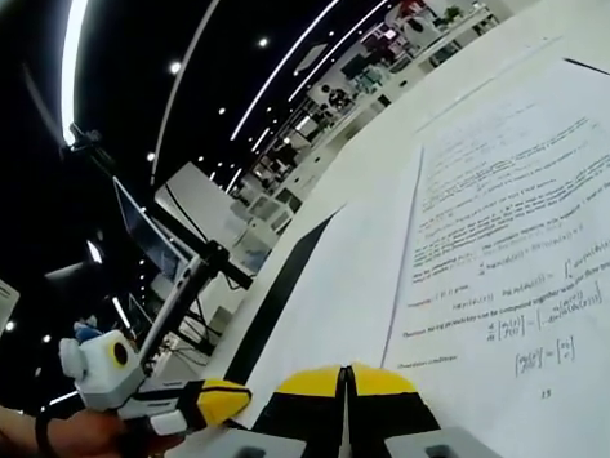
**Question:** Looking at this photo, what's the depth of the surface at <320, 343>?
Options: 85 mm | 20 mm | 175 mm | 41 mm
**Answer:** 175 mm

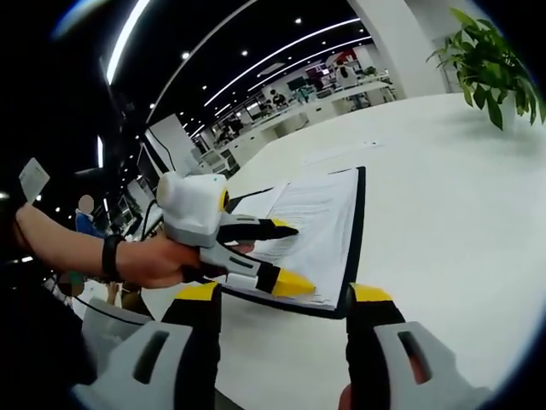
**Question:** Looking at this photo, what's the depth of the surface at <250, 207>?
Options: 491 mm | 769 mm
**Answer:** 491 mm

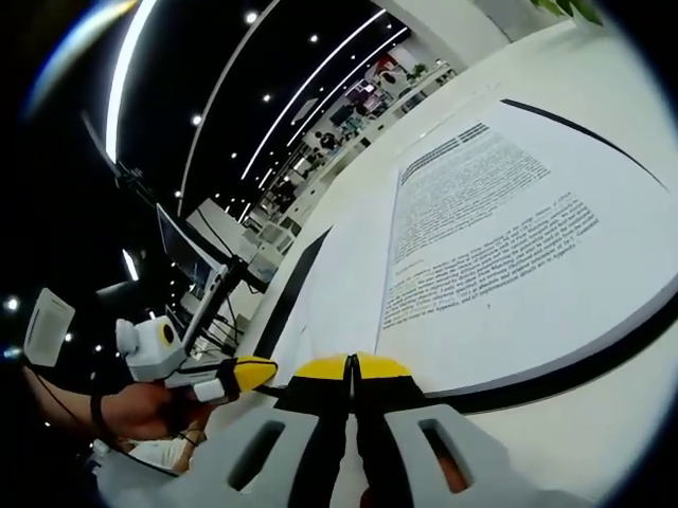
**Question:** Looking at this photo, what's the depth of the surface at <525, 177>?
Options: 213 mm | 975 mm | 99 mm | 455 mm
**Answer:** 99 mm

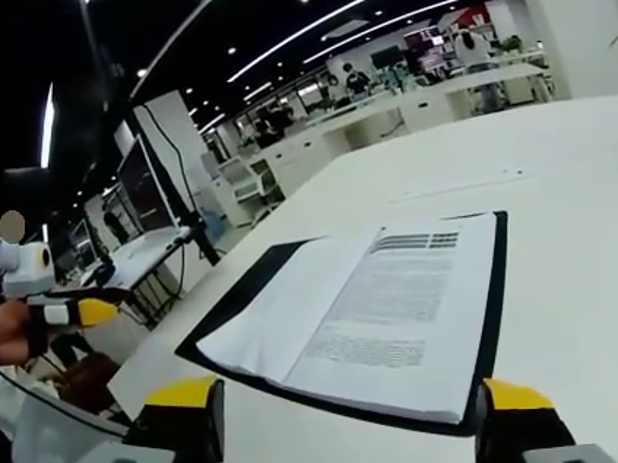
**Question:** Looking at this photo, what's the depth of the surface at <332, 433>?
Options: 48 mm | 23 mm | 222 mm | 104 mm
**Answer:** 222 mm

